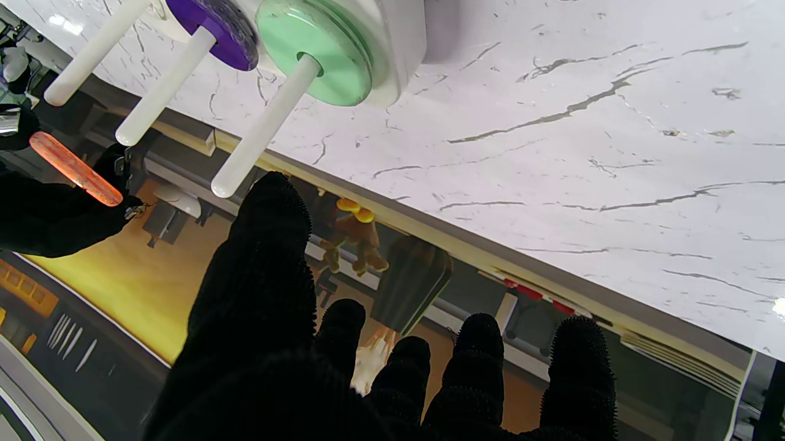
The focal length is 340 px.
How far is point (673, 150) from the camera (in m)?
0.157
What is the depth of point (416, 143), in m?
0.278
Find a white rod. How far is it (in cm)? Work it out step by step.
Position in the image: (241, 161)
Edges: (217, 195), (313, 59)
Apparent size = √((313 − 217)² + (195 − 59)²) = 166 px
Real size ≈ 7.6 cm
Distance = focal length × real size ÷ apparent size = 340 × 7.6 ÷ 166 = 15.6 cm
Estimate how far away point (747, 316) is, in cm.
25.0
